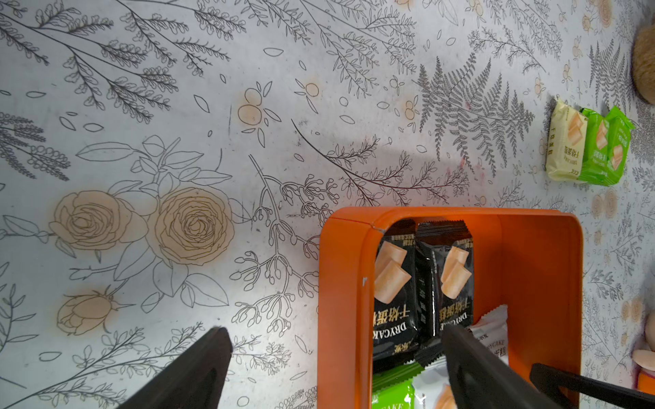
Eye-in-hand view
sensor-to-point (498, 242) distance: 217 millimeters
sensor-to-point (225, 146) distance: 127 millimeters
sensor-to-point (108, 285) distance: 109 millimeters
